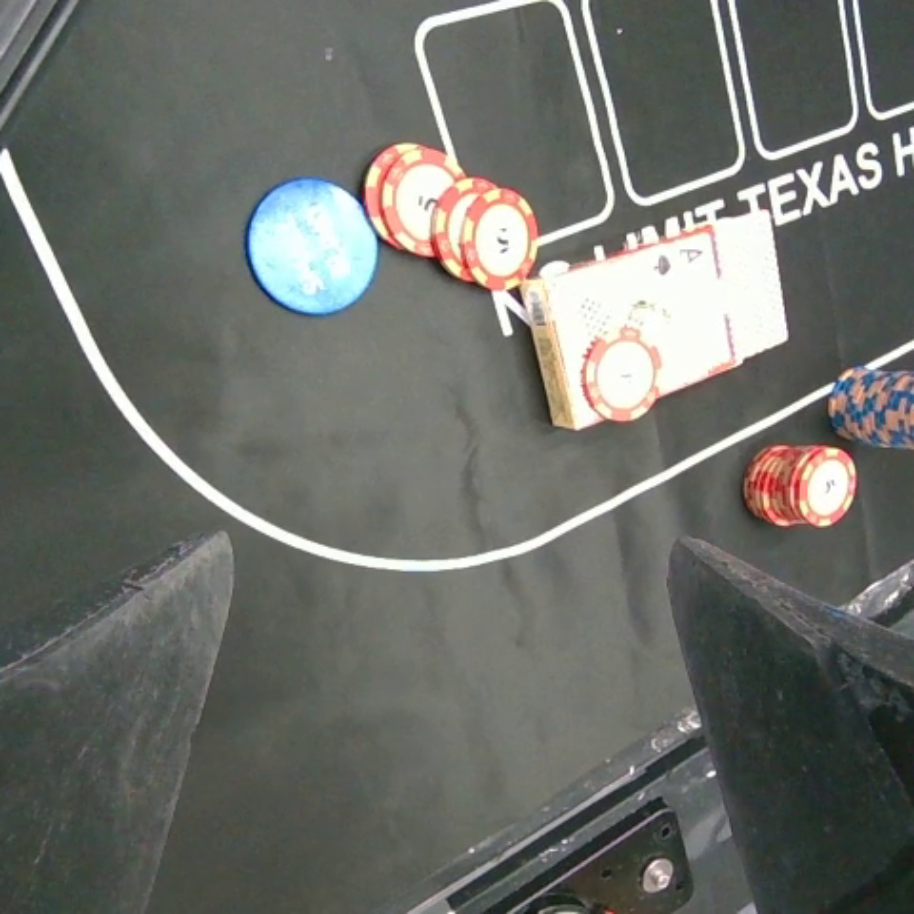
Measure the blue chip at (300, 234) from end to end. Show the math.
True span ~ 4.9 cm
Edge pixels: (264, 198), (361, 295)
Apparent span = sqrt((361 - 264)**2 + (295 - 198)**2) = 137 px
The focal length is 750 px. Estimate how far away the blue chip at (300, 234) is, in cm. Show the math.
Distance = focal length * true span / apparent span = 750 * 4.9 / 137 = 26.8 cm
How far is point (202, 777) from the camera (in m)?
0.299
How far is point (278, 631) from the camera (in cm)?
30.2
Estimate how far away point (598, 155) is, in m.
0.323
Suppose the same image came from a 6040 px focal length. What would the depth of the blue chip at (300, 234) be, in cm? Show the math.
Distance = focal length * true span / apparent span = 6040 * 4.9 / 137 = 216.0 cm
